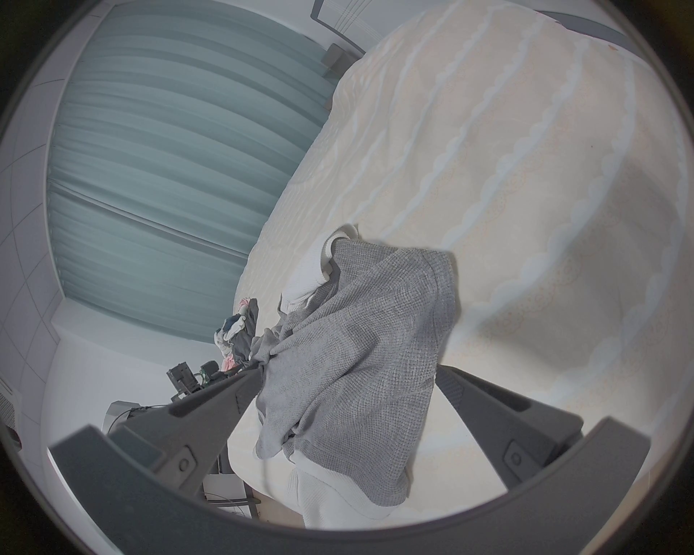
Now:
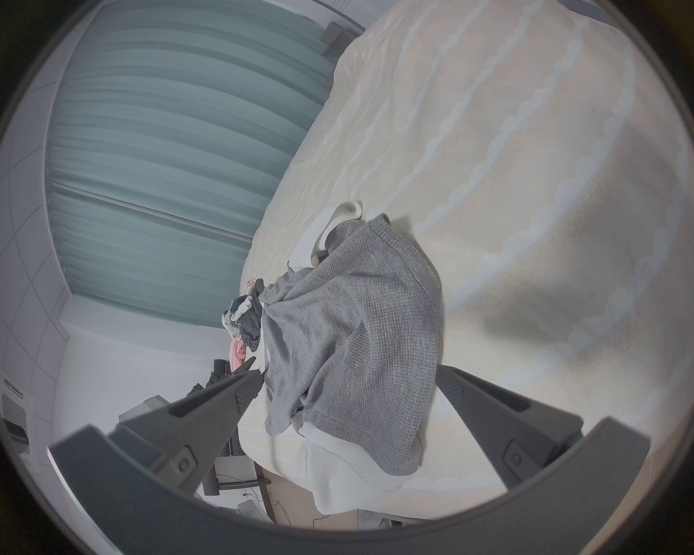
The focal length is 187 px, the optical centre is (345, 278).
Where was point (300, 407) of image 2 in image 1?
[292, 434]
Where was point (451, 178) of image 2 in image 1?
[444, 218]
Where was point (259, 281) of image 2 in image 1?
[253, 301]
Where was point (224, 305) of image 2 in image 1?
[217, 320]
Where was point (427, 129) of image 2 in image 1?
[421, 163]
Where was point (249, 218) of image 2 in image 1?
[245, 235]
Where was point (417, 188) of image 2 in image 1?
[410, 225]
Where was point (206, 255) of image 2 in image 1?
[201, 269]
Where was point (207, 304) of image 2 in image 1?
[200, 318]
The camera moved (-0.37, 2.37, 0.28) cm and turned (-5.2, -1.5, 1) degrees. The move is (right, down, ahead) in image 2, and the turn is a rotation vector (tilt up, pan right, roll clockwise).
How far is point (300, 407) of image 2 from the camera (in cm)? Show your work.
Match in image 1: (292, 434)
Lens distortion: too large to triangulate
Depth: about 29.8 cm
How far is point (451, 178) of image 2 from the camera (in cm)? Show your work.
Match in image 1: (444, 218)
Lens distortion: too large to triangulate
Depth: about 16.0 cm
